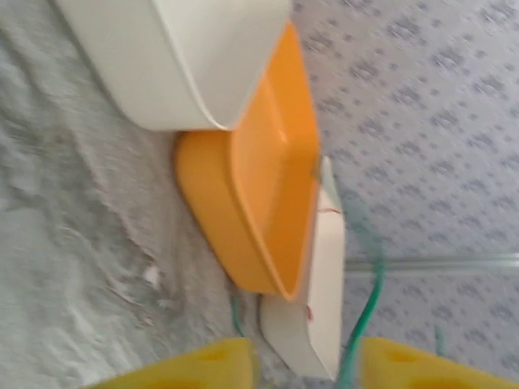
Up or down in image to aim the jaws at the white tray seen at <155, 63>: Up.
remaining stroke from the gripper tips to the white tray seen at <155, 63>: 191 mm.
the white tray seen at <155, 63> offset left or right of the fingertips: Left: 95 mm.
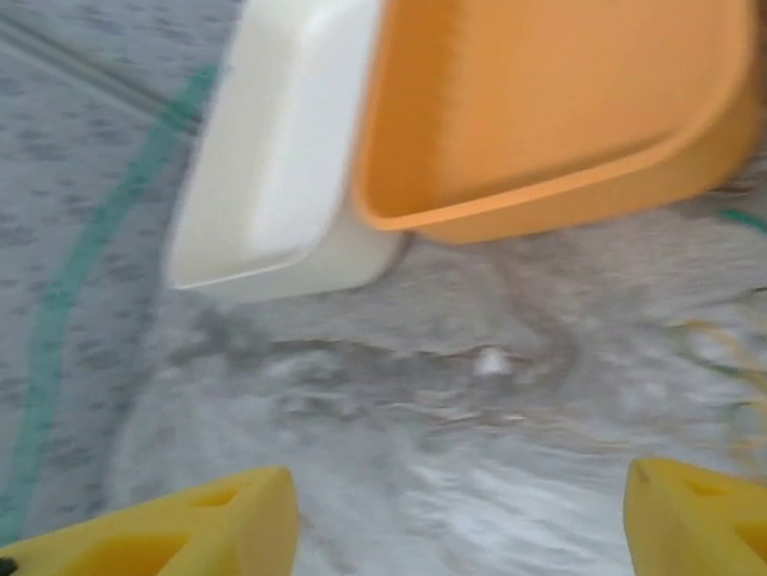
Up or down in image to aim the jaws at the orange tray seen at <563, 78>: Up.
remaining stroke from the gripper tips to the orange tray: 342 mm.
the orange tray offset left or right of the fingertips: Right: 73 mm.
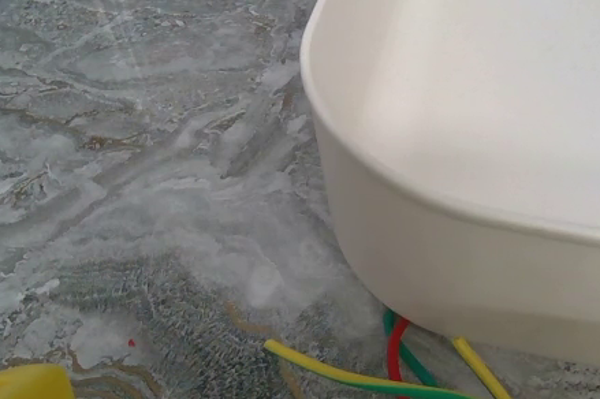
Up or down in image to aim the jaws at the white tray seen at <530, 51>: Up.
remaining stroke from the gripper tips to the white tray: 180 mm.
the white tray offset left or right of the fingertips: Right: 88 mm.
